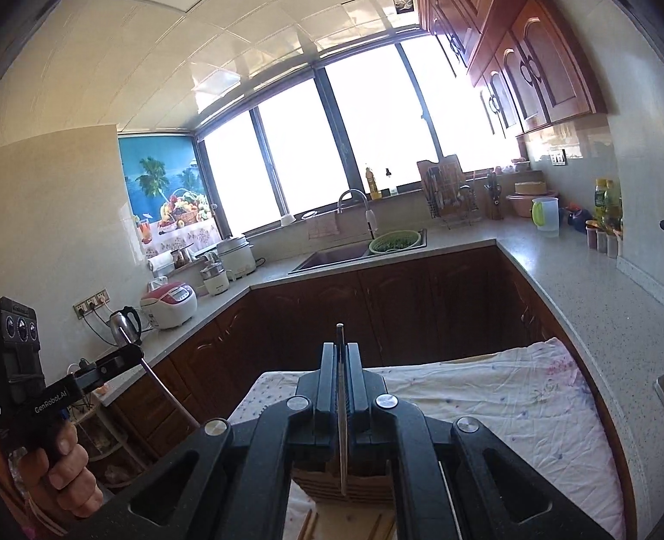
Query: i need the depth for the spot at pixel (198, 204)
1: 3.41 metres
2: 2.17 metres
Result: 2: 2.17 metres
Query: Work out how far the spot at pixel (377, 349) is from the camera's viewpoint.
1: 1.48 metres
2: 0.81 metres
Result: 1: 1.48 metres
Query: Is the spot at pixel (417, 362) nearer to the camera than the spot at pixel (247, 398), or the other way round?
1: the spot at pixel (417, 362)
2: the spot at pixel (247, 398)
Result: 2: the spot at pixel (247, 398)
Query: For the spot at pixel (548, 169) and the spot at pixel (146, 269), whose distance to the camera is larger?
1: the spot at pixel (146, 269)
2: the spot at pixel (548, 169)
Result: 1: the spot at pixel (146, 269)
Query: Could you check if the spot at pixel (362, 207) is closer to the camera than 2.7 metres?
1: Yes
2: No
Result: 1: Yes
